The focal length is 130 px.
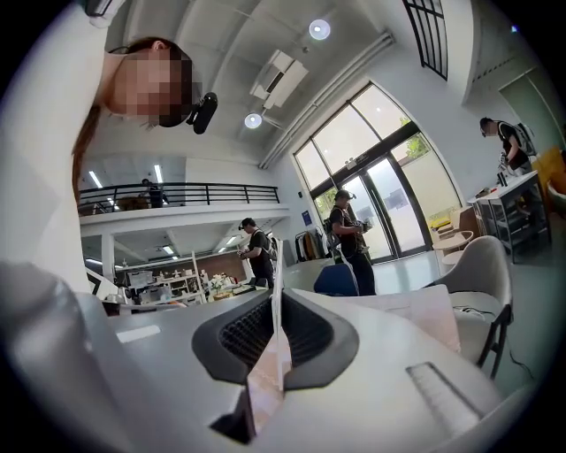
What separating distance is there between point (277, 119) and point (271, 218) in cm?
361.9

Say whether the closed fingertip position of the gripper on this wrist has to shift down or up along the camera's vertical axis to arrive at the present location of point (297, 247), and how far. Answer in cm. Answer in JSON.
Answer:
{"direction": "down", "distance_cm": 65.5}

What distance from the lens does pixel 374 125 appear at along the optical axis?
255.8 cm

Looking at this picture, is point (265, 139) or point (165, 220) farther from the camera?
point (265, 139)

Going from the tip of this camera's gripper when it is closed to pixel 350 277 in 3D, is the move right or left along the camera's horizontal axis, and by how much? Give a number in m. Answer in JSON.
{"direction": "right", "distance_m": 0.569}

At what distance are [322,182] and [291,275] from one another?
293.2cm

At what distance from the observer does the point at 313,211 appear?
13.580ft

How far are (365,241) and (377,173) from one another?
1787 millimetres

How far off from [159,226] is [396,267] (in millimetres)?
5471

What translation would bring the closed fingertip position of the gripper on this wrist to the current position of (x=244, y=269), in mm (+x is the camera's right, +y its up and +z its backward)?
(-2228, -2612, -7439)

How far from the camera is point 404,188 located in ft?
7.745

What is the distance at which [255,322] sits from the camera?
94 millimetres

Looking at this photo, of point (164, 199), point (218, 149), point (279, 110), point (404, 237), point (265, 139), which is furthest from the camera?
point (265, 139)

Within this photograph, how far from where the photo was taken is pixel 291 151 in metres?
4.633

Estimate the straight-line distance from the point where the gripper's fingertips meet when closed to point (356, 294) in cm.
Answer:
110.3

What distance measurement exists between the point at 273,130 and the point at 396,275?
241.19 inches

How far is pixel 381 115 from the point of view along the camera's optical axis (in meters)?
2.345

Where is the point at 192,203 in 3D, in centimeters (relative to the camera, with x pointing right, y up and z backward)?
(-261.4, 62.1, -344.6)

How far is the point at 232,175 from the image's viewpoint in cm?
448.6

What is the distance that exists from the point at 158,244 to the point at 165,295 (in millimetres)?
2681

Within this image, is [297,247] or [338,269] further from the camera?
[297,247]

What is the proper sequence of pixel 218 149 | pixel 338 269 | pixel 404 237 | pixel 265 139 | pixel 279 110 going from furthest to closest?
1. pixel 265 139
2. pixel 218 149
3. pixel 279 110
4. pixel 404 237
5. pixel 338 269

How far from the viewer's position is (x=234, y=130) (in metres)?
4.424

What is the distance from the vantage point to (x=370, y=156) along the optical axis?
2.808 m

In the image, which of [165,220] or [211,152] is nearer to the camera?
[165,220]

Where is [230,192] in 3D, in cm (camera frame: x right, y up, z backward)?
(-170.4, 105.0, -417.1)

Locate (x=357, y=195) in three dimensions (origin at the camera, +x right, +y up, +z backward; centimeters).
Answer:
(203.0, 79.0, -328.8)
